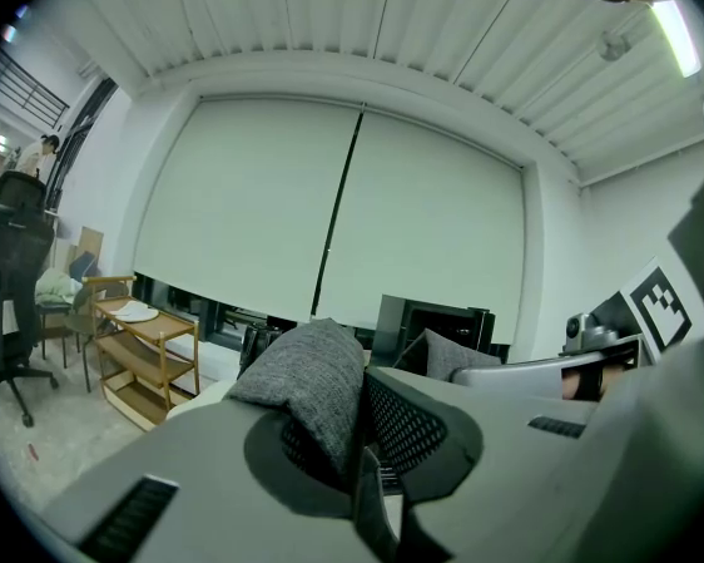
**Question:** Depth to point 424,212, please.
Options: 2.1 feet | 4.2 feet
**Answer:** 4.2 feet

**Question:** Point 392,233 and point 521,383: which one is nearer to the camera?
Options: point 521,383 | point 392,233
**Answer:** point 521,383

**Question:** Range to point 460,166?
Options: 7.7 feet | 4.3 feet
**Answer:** 4.3 feet

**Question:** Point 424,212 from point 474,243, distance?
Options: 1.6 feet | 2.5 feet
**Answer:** 1.6 feet

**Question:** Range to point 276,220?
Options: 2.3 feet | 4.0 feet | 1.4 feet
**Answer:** 4.0 feet

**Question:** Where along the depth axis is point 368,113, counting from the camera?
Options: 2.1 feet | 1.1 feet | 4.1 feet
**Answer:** 4.1 feet

